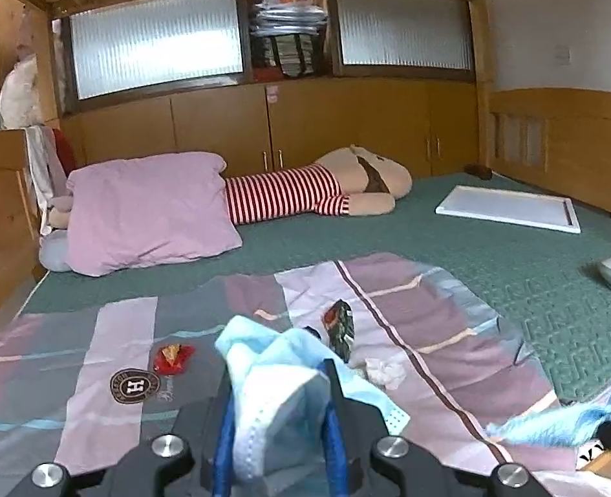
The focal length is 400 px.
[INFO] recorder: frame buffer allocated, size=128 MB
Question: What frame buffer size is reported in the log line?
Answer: The reported frame buffer size is 128 MB.

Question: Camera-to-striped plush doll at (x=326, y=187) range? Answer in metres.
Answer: 1.33 m, roughly.

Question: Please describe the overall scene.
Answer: The scene is an indoor sleeping area with a green bed surface, a multicoloured cloth spread across the front, and several small items scattered on it. Wooden cabinets line the back, with ribbed translucent panels above them. A gripper is visible in the foreground.

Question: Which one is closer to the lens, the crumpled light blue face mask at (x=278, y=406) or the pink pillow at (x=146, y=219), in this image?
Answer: The crumpled light blue face mask is the nearer one.

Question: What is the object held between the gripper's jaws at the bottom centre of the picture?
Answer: A light blue face mask

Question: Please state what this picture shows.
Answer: The picture shows a gripper holding a crumpled item above a bed on which various household objects are lying.

